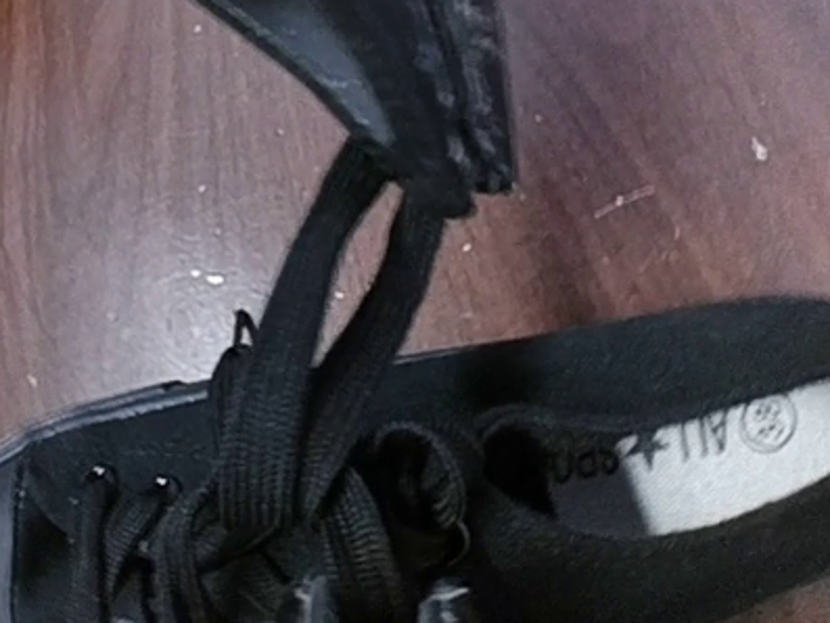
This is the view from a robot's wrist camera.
**Question:** Which sideways nudge to the insole is the risky one with the black shoe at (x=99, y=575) nearby, right or left from the camera's view?
**Answer:** left

**Question:** Interpolating halfway from the insole toward the black shoe, is the new point to the right or left of where you started?
**Answer:** left

